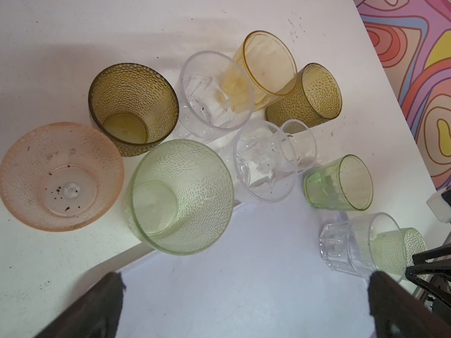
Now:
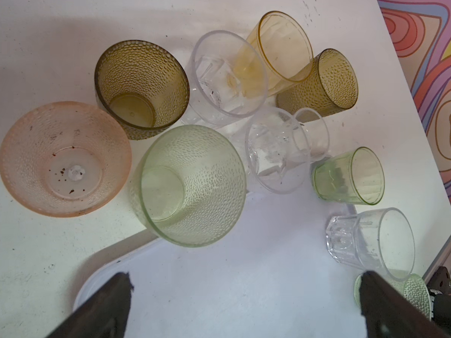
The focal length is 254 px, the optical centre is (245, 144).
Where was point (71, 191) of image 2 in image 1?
[67, 208]
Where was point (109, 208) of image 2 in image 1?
[104, 223]
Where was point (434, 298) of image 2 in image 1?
[432, 303]
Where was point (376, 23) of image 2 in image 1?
[360, 37]
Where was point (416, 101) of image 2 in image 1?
[403, 108]
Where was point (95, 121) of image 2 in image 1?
[89, 139]
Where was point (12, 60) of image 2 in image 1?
[10, 86]
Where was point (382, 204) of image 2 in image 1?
[371, 209]
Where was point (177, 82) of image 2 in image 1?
[167, 100]
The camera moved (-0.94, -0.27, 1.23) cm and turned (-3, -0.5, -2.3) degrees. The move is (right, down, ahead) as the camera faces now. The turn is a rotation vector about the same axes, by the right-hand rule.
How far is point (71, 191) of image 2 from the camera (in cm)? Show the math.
Match in image 1: (67, 208)
Lens distortion: small
With the camera's turn undone = (67, 208) rotated by (3, 0.5, 2.3) degrees = (70, 187)
Disparity in y = 187 - 191 = -4 px, too small to triangulate
Depth by eye ~ 22.7 cm
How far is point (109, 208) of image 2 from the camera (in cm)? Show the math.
Match in image 1: (104, 223)
Lens distortion: small
With the camera's turn undone = (104, 223) rotated by (3, 0.5, 2.3) degrees = (106, 203)
Disparity in y = 203 - 208 = -5 px, too small to triangulate
Depth by eye ~ 24.3 cm
